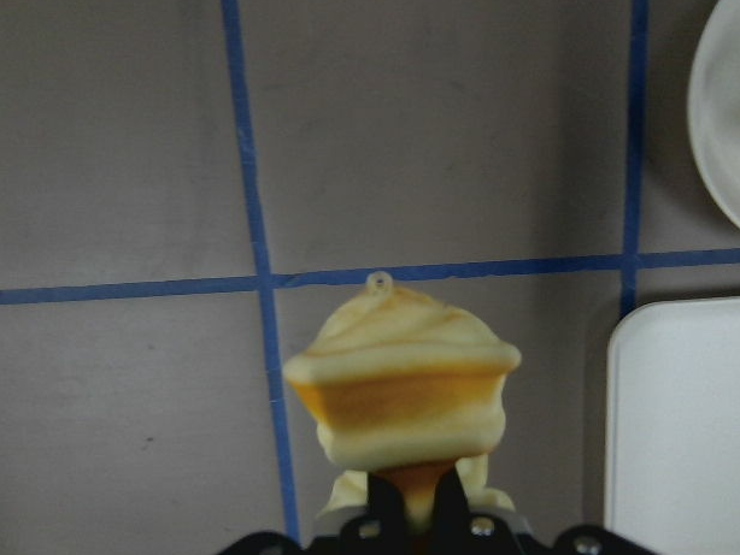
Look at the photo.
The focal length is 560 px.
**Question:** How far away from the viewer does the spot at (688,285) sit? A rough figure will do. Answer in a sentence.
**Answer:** Along the camera's viewing axis, the spot at (688,285) is 364 mm out.

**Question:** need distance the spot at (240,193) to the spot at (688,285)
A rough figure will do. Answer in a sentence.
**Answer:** The spot at (240,193) and the spot at (688,285) sit about 294 mm from each other.

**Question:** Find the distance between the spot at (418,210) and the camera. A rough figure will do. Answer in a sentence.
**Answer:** The spot at (418,210) sits 353 mm from the camera.

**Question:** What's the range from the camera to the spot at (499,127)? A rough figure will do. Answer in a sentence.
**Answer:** The distance from the camera to the spot at (499,127) is 341 mm.

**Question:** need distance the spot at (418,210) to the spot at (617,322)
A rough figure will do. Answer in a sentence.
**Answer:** The vector from the spot at (418,210) to the spot at (617,322) has a length of 152 mm.

